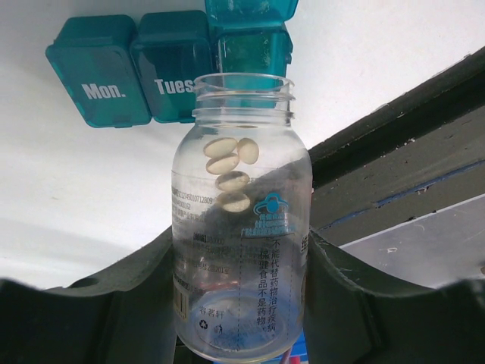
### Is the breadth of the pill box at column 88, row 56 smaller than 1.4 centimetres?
No

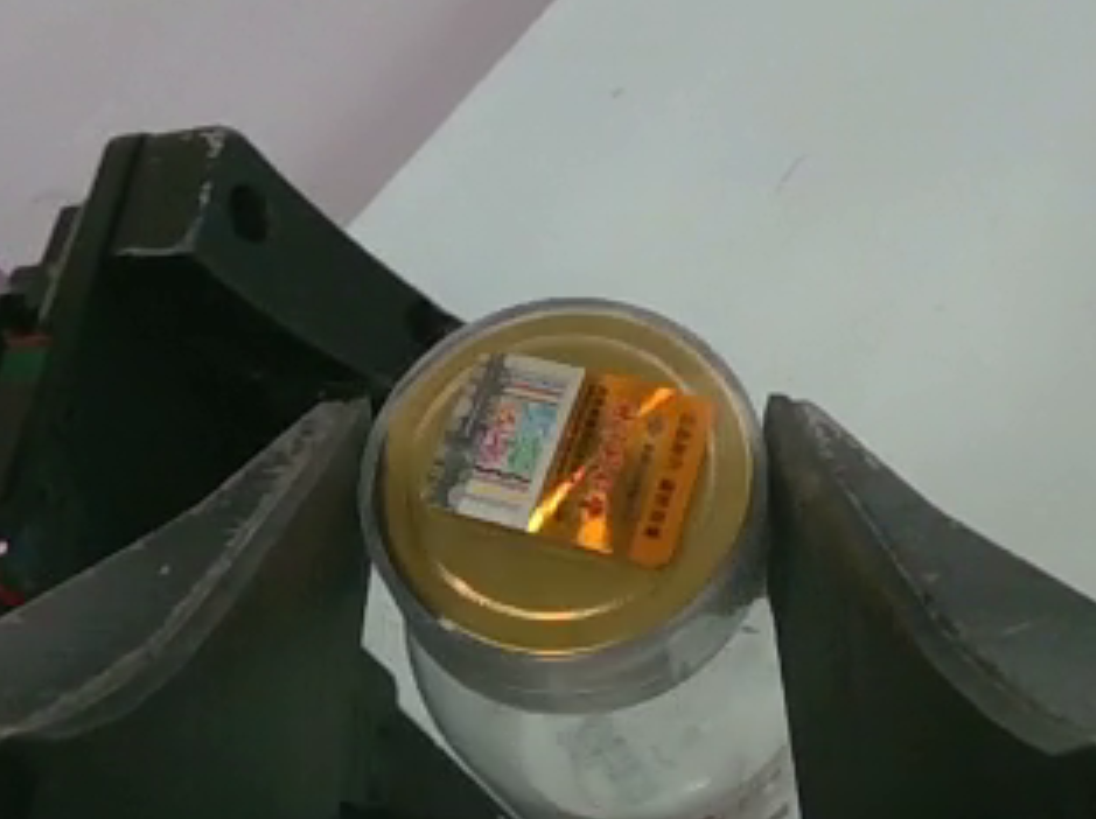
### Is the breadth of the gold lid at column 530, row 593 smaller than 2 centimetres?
No

